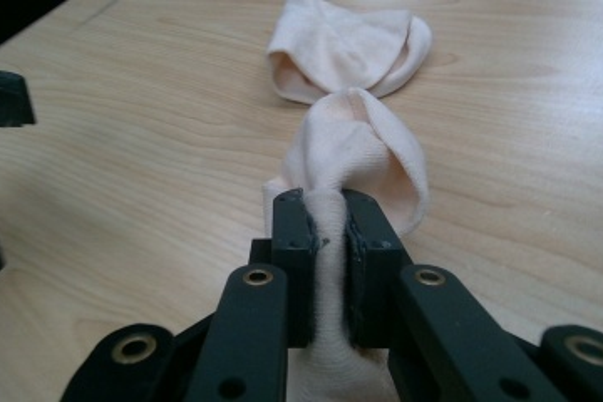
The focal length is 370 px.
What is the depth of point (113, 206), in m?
0.200
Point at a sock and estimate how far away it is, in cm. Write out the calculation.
Pixel: (340, 47)
Edges: (269, 46), (419, 64)
Size in pixels = √((419 - 269)² + (64 - 46)²) = 151 px
Actual size ≈ 8.3 cm
Distance = focal length × actual size / size in pixels = 370 × 8.3 / 151 = 20.3 cm
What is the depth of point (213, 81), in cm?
25.0
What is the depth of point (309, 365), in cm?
8.4
